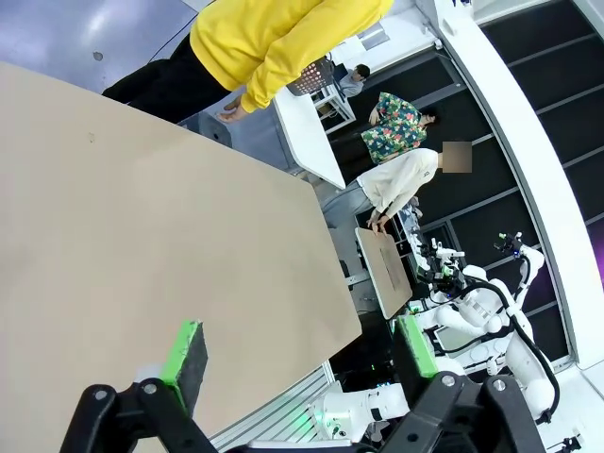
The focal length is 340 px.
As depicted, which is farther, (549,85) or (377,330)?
(549,85)

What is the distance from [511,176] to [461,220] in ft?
3.22

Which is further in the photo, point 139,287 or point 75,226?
point 139,287

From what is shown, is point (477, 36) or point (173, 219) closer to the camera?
point (173, 219)

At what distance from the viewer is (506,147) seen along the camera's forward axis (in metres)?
4.03

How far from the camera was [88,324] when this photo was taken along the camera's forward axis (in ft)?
1.19

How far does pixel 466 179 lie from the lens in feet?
14.35

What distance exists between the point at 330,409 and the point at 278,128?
2940mm

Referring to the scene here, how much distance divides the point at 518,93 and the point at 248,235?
4796 mm

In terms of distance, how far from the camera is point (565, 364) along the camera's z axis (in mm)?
3434

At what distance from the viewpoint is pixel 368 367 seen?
2128 mm

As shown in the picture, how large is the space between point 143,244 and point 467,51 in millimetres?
5250

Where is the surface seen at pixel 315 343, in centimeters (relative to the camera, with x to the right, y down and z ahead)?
(3.8, 28.9, 86.0)

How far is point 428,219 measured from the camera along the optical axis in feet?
15.17

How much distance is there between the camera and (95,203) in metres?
0.44

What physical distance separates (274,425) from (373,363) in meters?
1.46

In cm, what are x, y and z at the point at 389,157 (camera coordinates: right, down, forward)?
(82.3, -69.8, 307.7)

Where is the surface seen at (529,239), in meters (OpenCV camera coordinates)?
(3.122, 0.100, 3.953)

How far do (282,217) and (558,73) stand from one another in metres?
5.05

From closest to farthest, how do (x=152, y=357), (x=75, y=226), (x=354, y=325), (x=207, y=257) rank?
1. (x=75, y=226)
2. (x=152, y=357)
3. (x=207, y=257)
4. (x=354, y=325)

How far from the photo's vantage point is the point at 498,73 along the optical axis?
394.7 centimetres

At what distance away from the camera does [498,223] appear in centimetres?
417.0

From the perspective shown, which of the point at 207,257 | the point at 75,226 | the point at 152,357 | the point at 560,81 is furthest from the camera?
the point at 560,81
